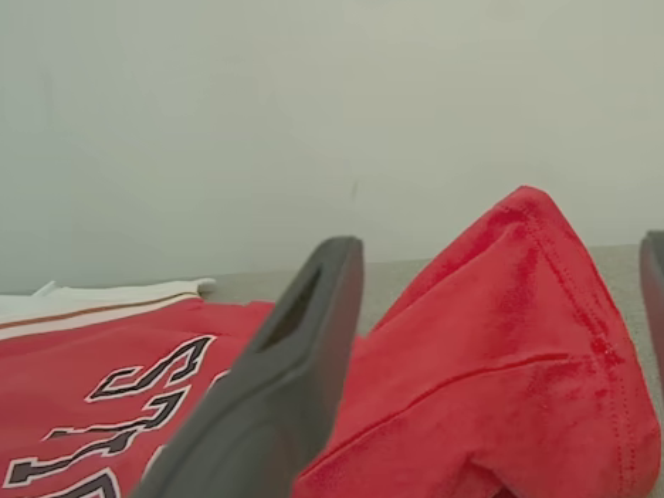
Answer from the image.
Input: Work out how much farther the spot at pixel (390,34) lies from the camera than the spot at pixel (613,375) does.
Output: About 37.1 centimetres.
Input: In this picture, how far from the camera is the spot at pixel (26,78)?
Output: 72.8 centimetres, roughly.
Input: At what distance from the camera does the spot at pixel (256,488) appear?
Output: It's 8.3 centimetres away.
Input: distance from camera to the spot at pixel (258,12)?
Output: Close to 63.7 centimetres.
